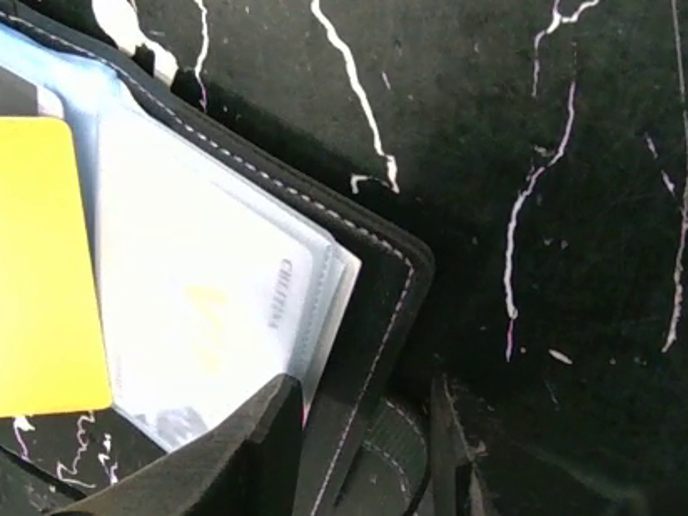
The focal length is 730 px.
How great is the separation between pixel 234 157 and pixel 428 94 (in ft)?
0.135

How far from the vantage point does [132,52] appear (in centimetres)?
15.0

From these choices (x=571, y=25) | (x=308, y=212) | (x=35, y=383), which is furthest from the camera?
(x=35, y=383)

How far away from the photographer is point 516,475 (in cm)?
8.7

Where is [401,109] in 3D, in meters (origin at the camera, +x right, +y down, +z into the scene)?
(0.010, -0.025, 0.125)

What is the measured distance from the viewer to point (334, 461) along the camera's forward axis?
17.1cm

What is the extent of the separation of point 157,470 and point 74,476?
0.598ft

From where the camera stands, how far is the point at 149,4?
0.142 metres

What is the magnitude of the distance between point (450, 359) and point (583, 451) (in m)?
0.032

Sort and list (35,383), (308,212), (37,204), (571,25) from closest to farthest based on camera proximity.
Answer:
1. (571,25)
2. (308,212)
3. (37,204)
4. (35,383)

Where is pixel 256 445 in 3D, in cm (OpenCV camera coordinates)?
(-1.2, 2.7, 10.5)

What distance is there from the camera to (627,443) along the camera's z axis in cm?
13.2

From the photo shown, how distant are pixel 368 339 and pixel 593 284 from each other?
0.047 m

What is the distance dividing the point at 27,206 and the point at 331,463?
88 millimetres

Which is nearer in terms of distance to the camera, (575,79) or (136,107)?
(575,79)

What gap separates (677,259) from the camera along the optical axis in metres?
0.112

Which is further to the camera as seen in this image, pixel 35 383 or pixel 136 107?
pixel 35 383

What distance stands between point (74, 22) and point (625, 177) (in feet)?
0.372

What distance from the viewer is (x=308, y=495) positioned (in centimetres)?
18.3

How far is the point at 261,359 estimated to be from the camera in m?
0.158

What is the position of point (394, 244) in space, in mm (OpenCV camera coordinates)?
(10, -2, 134)

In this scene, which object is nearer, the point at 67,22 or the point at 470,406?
the point at 470,406

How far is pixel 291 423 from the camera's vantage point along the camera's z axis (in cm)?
14.0
